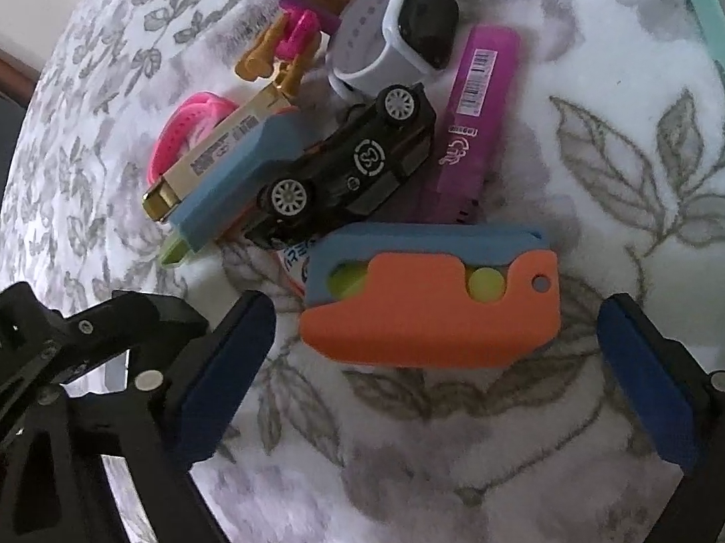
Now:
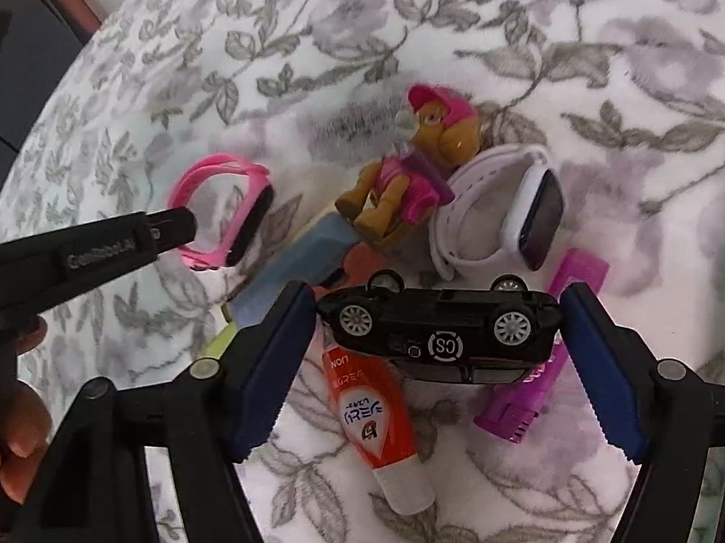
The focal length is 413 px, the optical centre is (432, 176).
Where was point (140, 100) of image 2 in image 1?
[83, 108]
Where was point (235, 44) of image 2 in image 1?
[152, 21]
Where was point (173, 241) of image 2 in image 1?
moved
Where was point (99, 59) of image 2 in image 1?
[45, 100]
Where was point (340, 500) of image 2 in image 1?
[318, 392]
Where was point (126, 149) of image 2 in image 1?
[80, 152]
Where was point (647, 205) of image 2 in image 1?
out of view
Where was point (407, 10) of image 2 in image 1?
out of view
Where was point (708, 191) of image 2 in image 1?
out of view
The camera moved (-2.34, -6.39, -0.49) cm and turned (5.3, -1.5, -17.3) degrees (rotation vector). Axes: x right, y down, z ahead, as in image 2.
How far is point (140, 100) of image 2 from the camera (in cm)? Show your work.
In image 1: (83, 108)
Lens distortion: too large to triangulate
Depth ≈ 30.8 cm
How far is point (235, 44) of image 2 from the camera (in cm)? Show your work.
In image 1: (152, 21)
Lens distortion: too large to triangulate
Depth ≈ 30.1 cm
